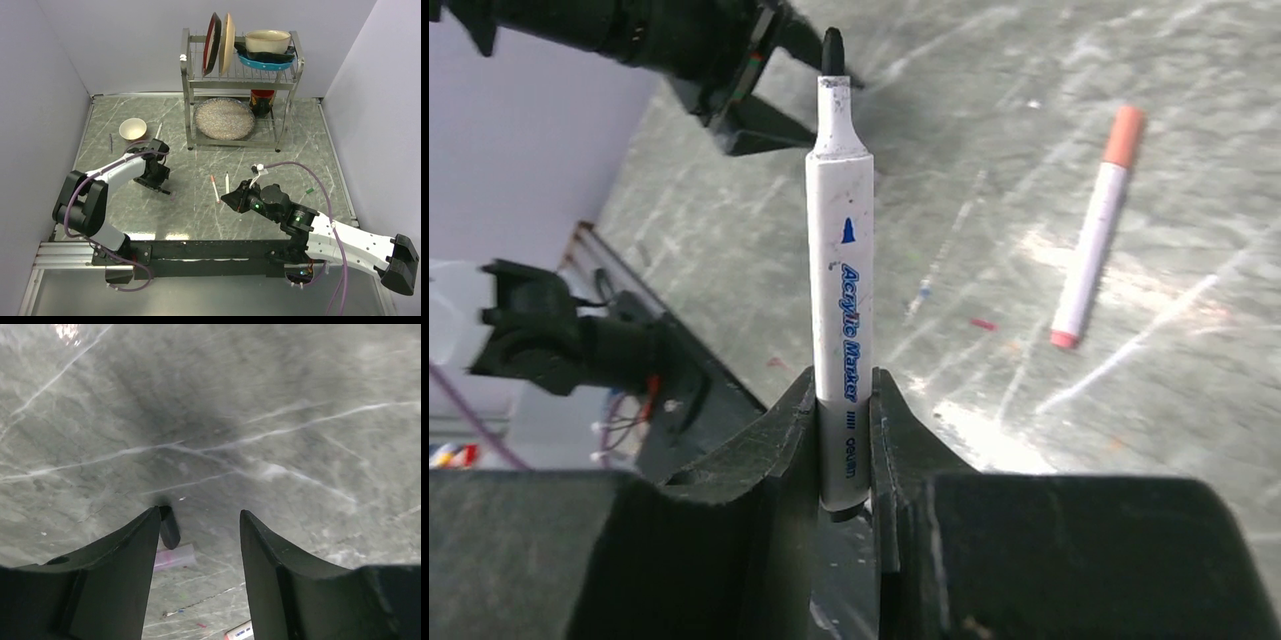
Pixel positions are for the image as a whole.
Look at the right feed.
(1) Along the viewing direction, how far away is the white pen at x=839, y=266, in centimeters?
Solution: ~10 centimeters
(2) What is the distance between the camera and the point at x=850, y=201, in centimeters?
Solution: ~10 centimeters
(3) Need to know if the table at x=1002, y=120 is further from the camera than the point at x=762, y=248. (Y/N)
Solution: N
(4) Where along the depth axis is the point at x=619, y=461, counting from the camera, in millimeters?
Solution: ~490 millimeters
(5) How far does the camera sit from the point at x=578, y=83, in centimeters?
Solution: ~61 centimeters
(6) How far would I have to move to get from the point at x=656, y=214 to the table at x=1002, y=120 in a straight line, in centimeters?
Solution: ~40 centimeters
